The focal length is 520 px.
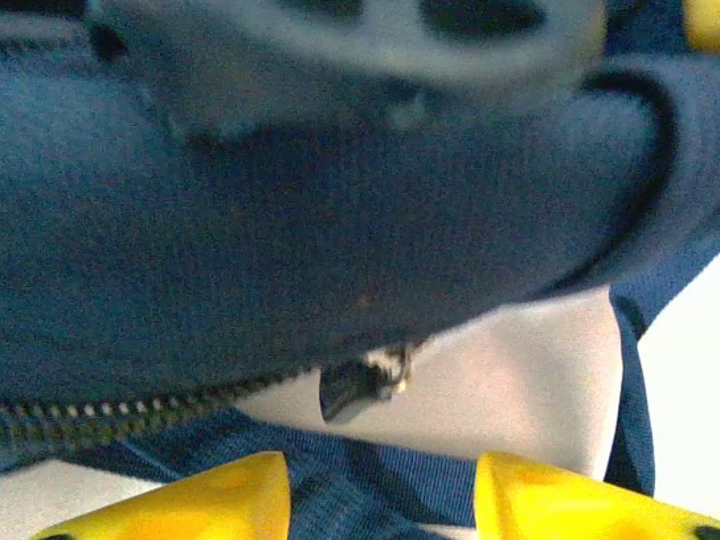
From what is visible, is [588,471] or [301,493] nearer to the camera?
[301,493]

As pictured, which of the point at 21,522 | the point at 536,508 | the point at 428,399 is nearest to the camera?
the point at 536,508

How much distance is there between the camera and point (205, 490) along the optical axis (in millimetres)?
75

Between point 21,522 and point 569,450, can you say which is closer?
point 21,522

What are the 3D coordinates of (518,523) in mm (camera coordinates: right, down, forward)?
(21, 33, 66)

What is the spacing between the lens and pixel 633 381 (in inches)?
8.09

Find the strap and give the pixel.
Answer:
[342,479]

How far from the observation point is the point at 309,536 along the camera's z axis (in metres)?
0.159

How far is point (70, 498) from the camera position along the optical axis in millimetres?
152

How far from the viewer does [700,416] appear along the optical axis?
210mm

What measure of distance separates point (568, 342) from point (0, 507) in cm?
20.0

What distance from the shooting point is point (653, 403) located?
0.207 m

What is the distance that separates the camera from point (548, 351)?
0.204m

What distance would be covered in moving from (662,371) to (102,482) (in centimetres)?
21.4

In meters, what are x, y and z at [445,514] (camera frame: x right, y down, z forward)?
(0.029, 0.083, 0.174)

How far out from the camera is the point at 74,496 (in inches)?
6.00

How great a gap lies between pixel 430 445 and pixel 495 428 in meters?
0.026

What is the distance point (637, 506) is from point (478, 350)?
0.131m
